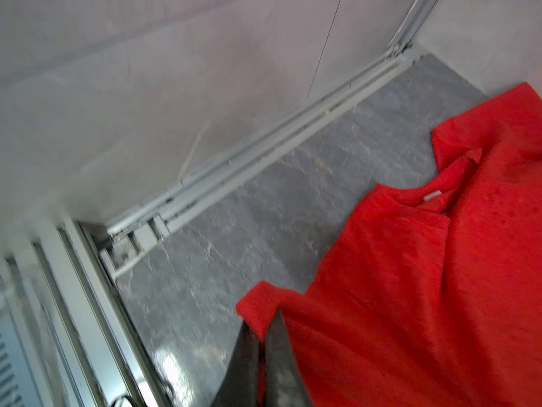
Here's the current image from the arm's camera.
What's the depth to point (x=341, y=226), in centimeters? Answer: 33 centimeters
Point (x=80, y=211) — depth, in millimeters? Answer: 278 millimeters
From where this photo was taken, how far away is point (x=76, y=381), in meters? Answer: 0.24 meters
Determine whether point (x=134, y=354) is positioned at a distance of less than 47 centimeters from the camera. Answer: yes
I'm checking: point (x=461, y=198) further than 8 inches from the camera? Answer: yes
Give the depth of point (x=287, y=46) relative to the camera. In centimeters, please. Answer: 29 centimeters
